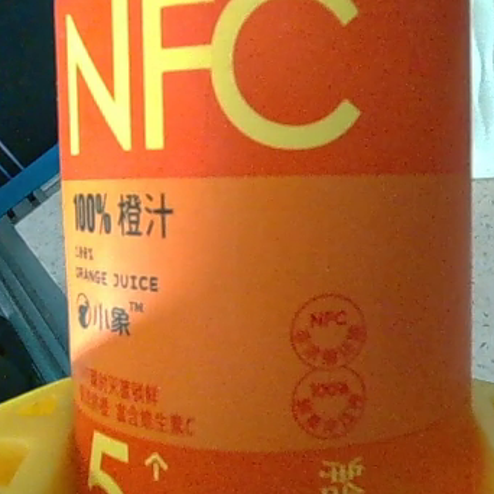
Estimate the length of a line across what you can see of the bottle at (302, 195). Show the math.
Actual size ≈ 4.9 cm
Edge pixels: (63, 200), (468, 192)
Size in pixels = √((468 - 63)² + (200 - 192)²) = 405 px
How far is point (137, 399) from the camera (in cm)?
6.0
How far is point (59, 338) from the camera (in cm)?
49.2
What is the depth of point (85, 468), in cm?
6.8
